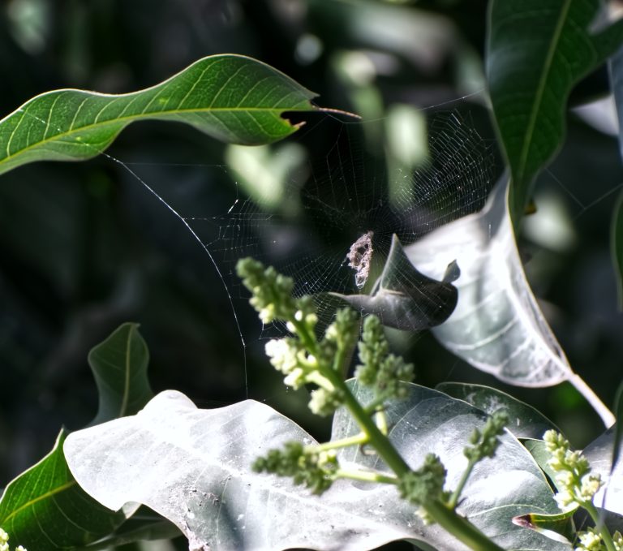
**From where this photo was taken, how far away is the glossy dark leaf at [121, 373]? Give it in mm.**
roughly 523 mm

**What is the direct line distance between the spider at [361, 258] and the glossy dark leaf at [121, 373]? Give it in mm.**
roughly 122 mm

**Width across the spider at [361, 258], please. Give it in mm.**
roughly 11 mm

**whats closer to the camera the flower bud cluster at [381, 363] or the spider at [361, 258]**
the flower bud cluster

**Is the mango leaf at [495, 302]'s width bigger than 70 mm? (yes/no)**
no

